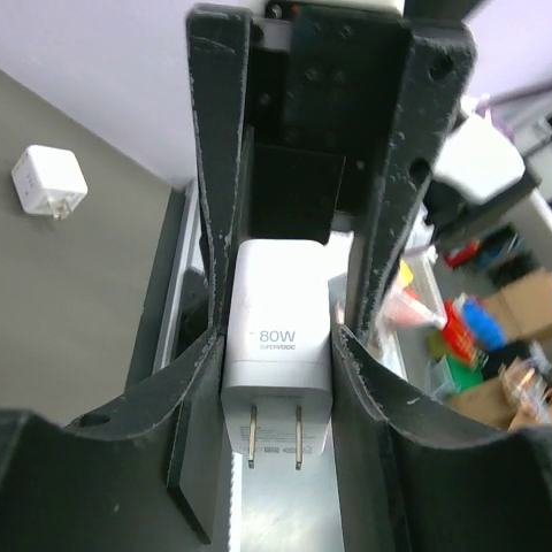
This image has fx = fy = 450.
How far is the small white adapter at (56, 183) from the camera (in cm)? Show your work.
True size: about 8.5 cm
Edge pixels: (12, 175), (88, 189)
Size in the image = sqrt((88 - 12)^2 + (189 - 175)^2) = 77 px
Distance from the camera = focal length * true size / size in the image = 450 * 8.5 / 77 = 49.7 cm
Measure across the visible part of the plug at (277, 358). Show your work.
True size: about 6.9 cm
Edge pixels: (274, 454), (281, 241)
Size in the image = sqrt((281 - 274)^2 + (454 - 241)^2) = 213 px
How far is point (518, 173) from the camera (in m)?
0.44
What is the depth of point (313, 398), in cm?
12.1
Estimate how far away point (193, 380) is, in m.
0.10
